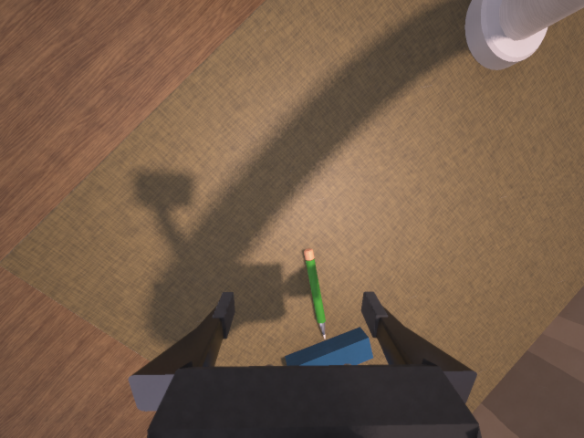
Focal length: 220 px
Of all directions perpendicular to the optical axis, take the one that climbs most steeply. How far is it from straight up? 77 deg
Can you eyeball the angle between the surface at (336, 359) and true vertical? 90 deg
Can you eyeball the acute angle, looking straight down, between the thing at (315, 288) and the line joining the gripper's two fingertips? 78 deg
